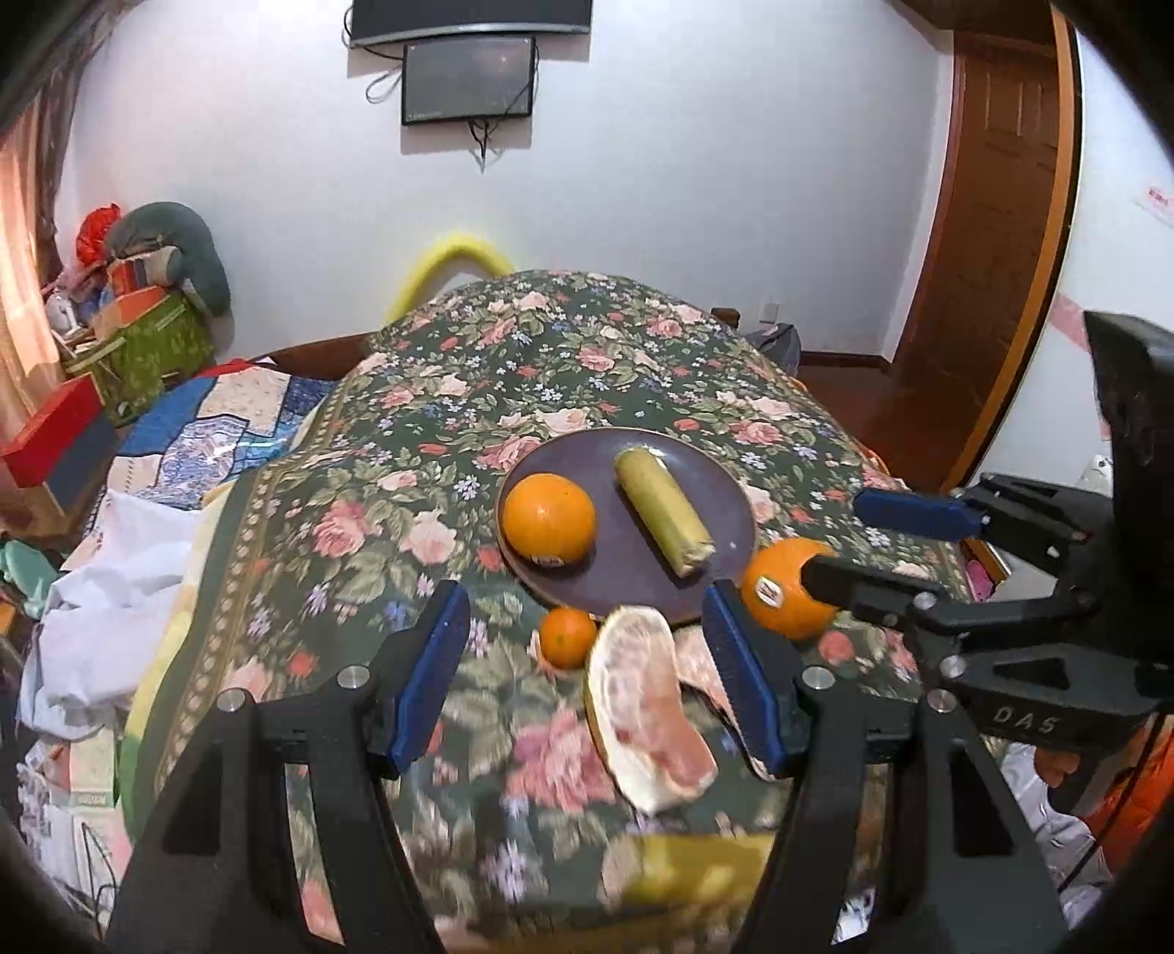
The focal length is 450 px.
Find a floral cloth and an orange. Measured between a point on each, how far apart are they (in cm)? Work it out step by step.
Floral cloth: at (336, 541), depth ~ 28.3 cm
Orange: at (548, 514), depth ~ 27.8 cm
Offset in the image plane ~ 15.6 cm
Depth offset = 28.3 - 27.8 = 0.5 cm
Distance = sqrt(offset in the image plane**2 + depth offset**2) = sqrt(15.6**2 + 0.5**2) = 15.6 cm
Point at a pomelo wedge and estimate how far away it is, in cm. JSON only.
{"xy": [662, 763], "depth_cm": 18.7}
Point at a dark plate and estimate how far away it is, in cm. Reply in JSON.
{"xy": [625, 571], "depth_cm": 30.6}
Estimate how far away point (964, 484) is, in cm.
107.7
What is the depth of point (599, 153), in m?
1.21
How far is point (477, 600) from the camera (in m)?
0.28
